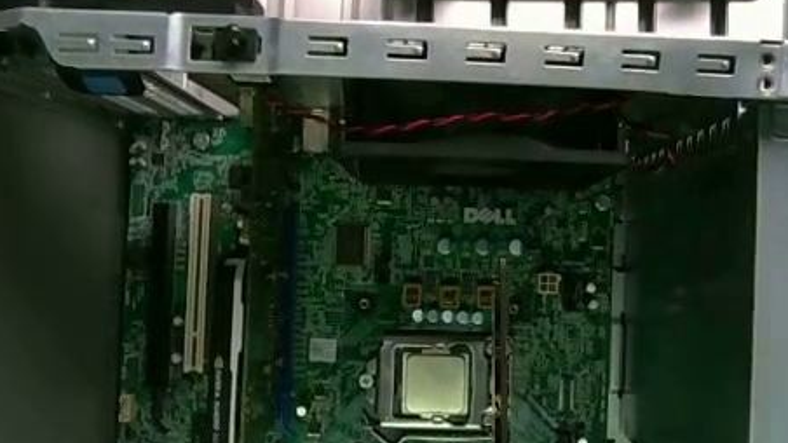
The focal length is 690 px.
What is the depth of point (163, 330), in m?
0.335
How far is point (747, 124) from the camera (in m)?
0.219
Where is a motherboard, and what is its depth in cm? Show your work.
Location: (307, 374)
Edge pixels: (122, 364), (607, 397)
Apparent size = sqrt((607 - 122)^2 + (397 - 364)^2) = 486 px
Physical size ≈ 24.2 cm
Depth = focal length * physical size / apparent size = 690 * 24.2 / 486 = 34.4 cm
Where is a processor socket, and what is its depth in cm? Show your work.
Location: (434, 379)
Edge pixels: (433, 335), (433, 431)
Apparent size = 431 - 335 = 96 px
Physical size ≈ 4.8 cm
Depth = focal length * physical size / apparent size = 690 * 4.8 / 96 = 34.5 cm
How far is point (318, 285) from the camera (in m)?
0.345
